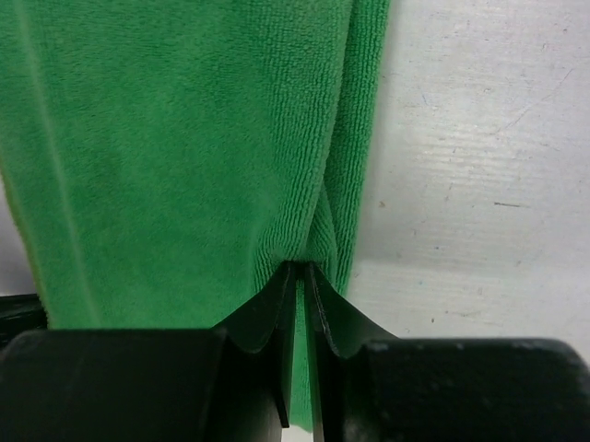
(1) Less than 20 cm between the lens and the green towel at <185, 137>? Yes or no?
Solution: yes
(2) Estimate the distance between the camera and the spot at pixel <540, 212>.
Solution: 14.0 cm
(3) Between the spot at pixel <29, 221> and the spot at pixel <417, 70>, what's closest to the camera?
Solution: the spot at pixel <417, 70>
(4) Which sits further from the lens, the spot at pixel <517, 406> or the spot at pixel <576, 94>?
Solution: the spot at pixel <576, 94>
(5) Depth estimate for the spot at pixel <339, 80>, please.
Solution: 11.4 cm
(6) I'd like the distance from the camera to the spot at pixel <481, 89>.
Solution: 12.1 cm
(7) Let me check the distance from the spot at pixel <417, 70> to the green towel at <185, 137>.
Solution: 8.6 cm
